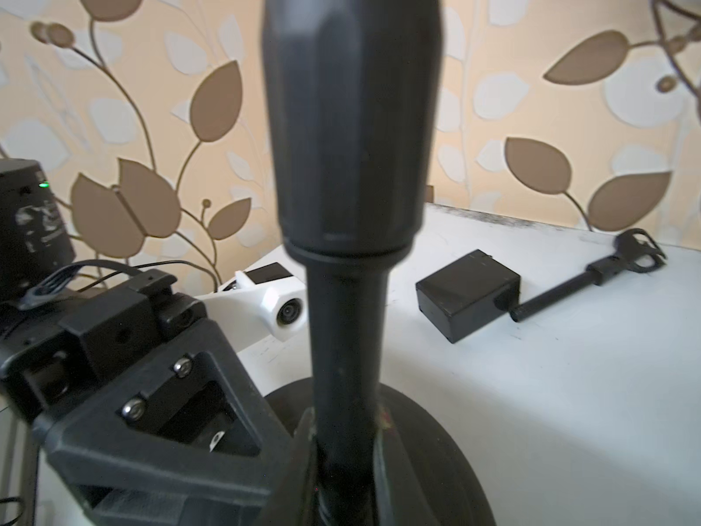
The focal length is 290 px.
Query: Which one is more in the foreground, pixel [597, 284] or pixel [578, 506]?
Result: Pixel [578, 506]
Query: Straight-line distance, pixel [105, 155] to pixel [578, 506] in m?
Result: ~0.679 m
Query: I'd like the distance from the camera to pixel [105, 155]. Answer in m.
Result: ~0.446 m
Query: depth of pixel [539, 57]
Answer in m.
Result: ~0.400 m
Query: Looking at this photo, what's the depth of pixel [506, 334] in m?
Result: ~0.349 m
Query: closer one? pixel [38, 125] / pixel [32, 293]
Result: Pixel [32, 293]
